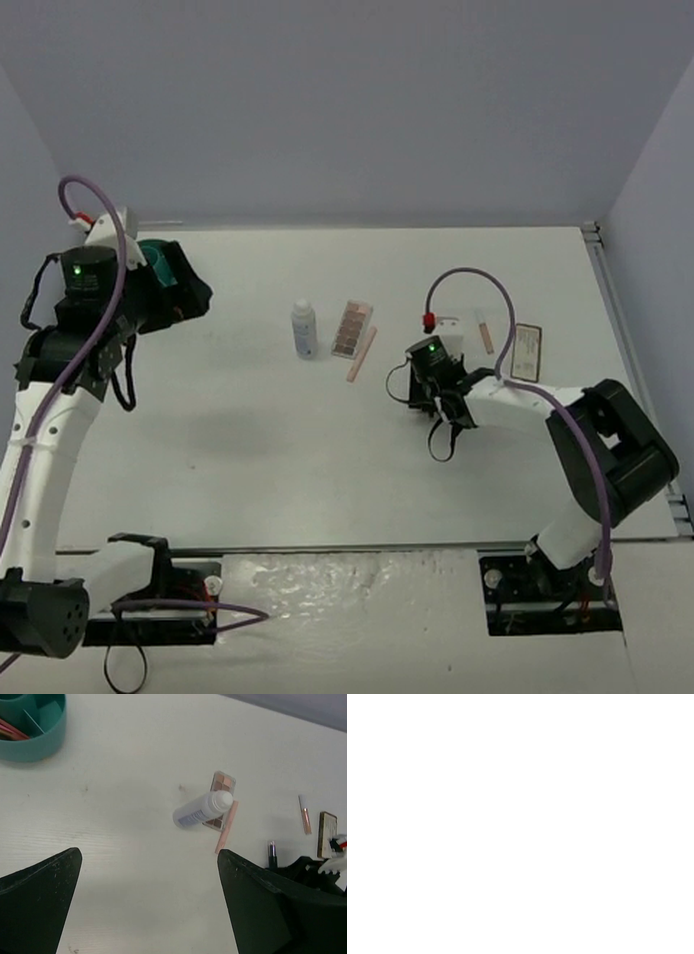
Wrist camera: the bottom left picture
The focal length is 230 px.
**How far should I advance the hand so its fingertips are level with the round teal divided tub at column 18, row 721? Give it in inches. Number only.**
9.6

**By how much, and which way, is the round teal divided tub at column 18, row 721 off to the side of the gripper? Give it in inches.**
7.7 left

